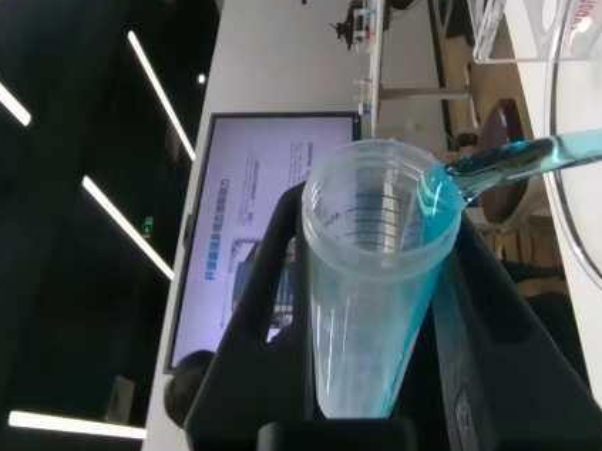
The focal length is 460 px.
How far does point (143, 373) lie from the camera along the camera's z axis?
4.996 metres

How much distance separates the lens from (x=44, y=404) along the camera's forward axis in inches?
157.90

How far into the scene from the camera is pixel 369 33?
2.603 metres

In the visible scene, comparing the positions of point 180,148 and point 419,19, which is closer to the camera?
point 419,19

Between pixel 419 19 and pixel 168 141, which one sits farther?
pixel 168 141

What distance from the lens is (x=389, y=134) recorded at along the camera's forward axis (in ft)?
12.031

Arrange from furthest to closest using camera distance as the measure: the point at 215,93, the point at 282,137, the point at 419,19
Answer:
the point at 419,19, the point at 215,93, the point at 282,137

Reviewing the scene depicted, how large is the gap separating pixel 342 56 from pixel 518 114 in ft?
9.865

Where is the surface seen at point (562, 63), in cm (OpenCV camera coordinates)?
(18.6, -11.5, 31.2)

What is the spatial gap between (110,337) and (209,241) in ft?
7.517

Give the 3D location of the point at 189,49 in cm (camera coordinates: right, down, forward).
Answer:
(-137.9, -220.8, 578.0)

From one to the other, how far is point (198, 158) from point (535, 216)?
2.606 meters

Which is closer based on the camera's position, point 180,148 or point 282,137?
point 282,137

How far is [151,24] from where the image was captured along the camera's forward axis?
5.182 meters

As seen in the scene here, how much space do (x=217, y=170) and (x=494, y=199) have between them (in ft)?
7.787

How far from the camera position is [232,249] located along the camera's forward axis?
3.021 meters

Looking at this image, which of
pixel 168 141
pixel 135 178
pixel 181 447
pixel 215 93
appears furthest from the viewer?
pixel 168 141

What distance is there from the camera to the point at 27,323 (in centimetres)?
390.4

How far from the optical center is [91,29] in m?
4.486

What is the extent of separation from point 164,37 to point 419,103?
10.586ft

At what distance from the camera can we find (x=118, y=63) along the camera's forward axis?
4796 mm

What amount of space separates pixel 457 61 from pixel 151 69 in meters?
3.403

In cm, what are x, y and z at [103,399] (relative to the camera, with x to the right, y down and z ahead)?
(-189.8, 167.1, 454.2)
